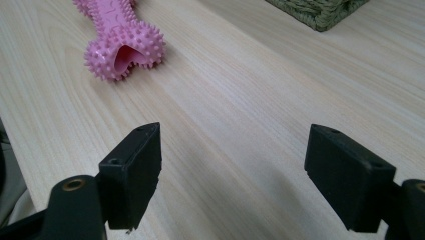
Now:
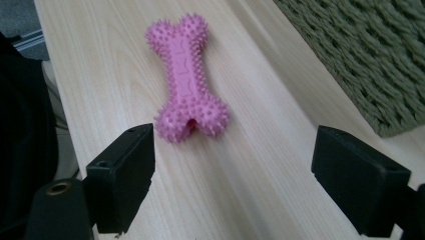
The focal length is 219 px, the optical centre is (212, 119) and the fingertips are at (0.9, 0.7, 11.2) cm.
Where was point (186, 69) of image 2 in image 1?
[113, 7]
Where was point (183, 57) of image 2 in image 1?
[110, 1]
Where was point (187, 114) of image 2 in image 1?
[118, 41]
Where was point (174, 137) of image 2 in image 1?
[110, 71]
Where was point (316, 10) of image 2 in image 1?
out of view
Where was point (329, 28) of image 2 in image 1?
out of view
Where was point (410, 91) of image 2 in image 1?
out of view
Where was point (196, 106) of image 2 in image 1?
[126, 31]
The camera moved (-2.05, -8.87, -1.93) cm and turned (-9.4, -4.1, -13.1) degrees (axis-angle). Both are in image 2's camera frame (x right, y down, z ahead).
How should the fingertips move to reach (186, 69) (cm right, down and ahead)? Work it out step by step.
Same point in image 1: (113, 7)
Lens distortion: small
Corrected for the turn = (113, 7) rotated by (9.4, 4.1, 13.1) degrees = (155, -59)
Disparity in y = -59 - 69 = -128 px
Pixels from centre = -59 - 119 = -178 px
Depth = (focal length · move down - pixels from centre · move ahead) / disparity = (219 · (-8.87) - (-178) · (-1.93)) / (-128) = (-1942.53 - 343.54) / (-128) = -2286.07 / (-128) = 17.9 cm
Right of the camera = (x - centre x) · depth / focal length = (186 - 212) · 17.9 / 219 = -2.1 cm
Down from the camera = (y - centre y) · depth / focal length = (69 - 119) · 17.9 / 219 = -4.1 cm
Offset = (right, down, depth) - fingertips = (-2.1, -4.1, 17.9) - (0.9, 0.7, 11.2) = (-3.0, -4.8, 6.7) cm
Is that point where the fingertips would close? no
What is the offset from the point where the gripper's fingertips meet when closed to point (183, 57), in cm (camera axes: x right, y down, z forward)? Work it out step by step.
Same point in image 1: (110, 1)
Lens distortion: small
Corrected for the turn = (110, 1) rotated by (9.4, 4.1, 13.1) degrees = (153, -67)
Disparity in y = -67 - 57 = -124 px
Pixels from centre = -67 - 119 = -186 px
Depth = (focal length · move down - pixels from centre · move ahead) / disparity = (219 · (-8.87) - (-186) · (-1.93)) / (-124) = (-1942.53 - 358.98) / (-124) = -2301.51 / (-124) = 18.6 cm
Right of the camera = (x - centre x) · depth / focal length = (183 - 212) · 18.6 / 219 = -2.5 cm
Down from the camera = (y - centre y) · depth / focal length = (57 - 119) · 18.6 / 219 = -5.3 cm
Offset = (right, down, depth) - fingertips = (-2.5, -5.3, 18.6) - (0.9, 0.7, 11.2) = (-3.4, -6.0, 7.4) cm
Is that point where the fingertips would close? no
